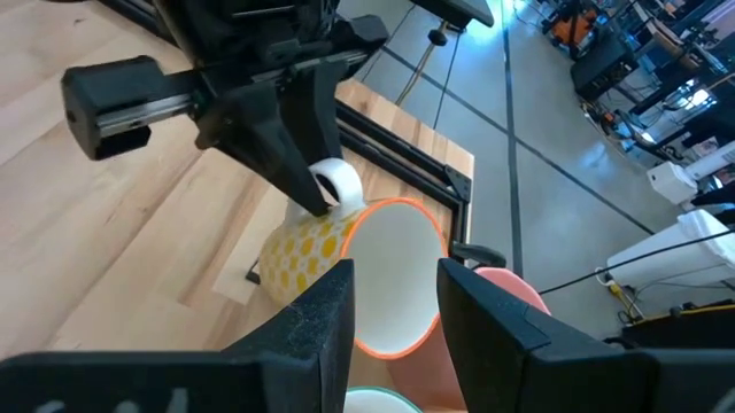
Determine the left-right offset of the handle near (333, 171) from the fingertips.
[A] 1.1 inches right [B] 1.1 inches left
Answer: [B]
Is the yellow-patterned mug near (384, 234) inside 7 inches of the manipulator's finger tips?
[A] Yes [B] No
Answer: [A]
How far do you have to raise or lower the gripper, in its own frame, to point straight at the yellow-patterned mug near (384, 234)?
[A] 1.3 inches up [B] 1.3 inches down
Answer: [B]
